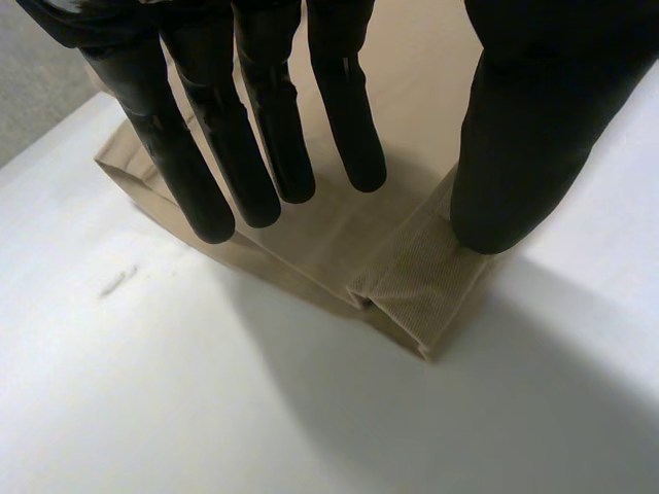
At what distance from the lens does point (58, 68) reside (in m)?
0.623

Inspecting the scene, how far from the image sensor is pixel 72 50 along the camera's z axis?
62.3 centimetres

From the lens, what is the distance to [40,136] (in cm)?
64.8

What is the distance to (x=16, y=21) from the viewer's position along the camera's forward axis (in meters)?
0.577

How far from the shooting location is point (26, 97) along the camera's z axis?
2.028 ft

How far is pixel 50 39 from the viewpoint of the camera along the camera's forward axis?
603 mm
